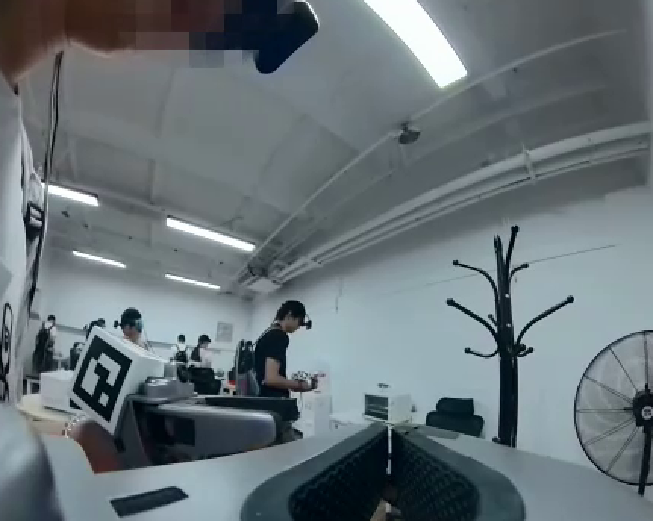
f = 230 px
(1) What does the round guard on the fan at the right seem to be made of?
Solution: It seems to be made of metal wire.
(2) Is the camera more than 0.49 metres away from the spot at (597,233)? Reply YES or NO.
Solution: YES
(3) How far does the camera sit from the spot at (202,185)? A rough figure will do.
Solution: approx. 3.5 metres
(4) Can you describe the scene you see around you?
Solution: I see a white-walled indoor workspace with long ceiling lights and pipes overhead, and several people working in the background. Closer to me is a pale surface with a dark textured object on it, and a white cube with a black marker pattern is off to the left. A coat stand and a large fan are on the right.
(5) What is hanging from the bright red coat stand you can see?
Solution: The coat stand is black rather than red, and nothing appears to be hanging from it.
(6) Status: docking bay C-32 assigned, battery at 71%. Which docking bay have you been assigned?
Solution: I have been assigned docking bay C-32.
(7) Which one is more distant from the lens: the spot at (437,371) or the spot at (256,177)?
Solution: the spot at (256,177)
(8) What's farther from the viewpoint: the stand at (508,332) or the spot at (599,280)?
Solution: the spot at (599,280)
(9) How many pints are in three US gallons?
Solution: There are 24 US pints in three US gallons.
